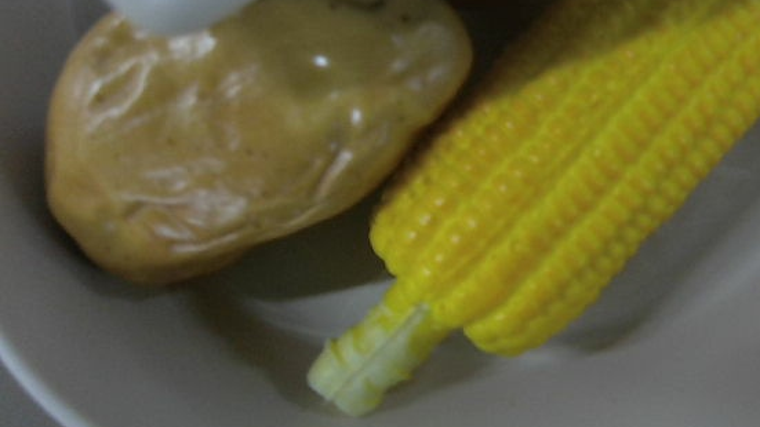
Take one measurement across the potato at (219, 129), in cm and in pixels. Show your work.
Real span ≈ 8.7 cm
Edges: (46, 170), (469, 71)
Apparent span = √((469 − 46)² + (170 − 71)²) = 434 px
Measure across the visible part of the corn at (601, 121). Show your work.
Real span ≈ 4.7 cm
Edges: (518, 47), (686, 198)
Apparent span = √((686 − 518)² + (198 − 47)²) = 226 px
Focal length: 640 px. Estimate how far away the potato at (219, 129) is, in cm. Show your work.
Depth = focal length × real span / apparent span = 640 × 8.7 / 434 = 12.8 cm
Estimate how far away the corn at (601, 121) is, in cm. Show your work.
Depth = focal length × real span / apparent span = 640 × 4.7 / 226 = 13.3 cm
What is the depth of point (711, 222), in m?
0.157
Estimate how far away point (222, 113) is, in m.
0.121
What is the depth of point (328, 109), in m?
0.121
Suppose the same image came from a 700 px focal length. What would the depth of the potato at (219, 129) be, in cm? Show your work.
Depth = focal length × real span / apparent span = 700 × 8.7 / 434 = 14.0 cm
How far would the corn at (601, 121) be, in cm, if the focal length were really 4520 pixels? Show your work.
Depth = focal length × real span / apparent span = 4520 × 4.7 / 226 = 94.0 cm
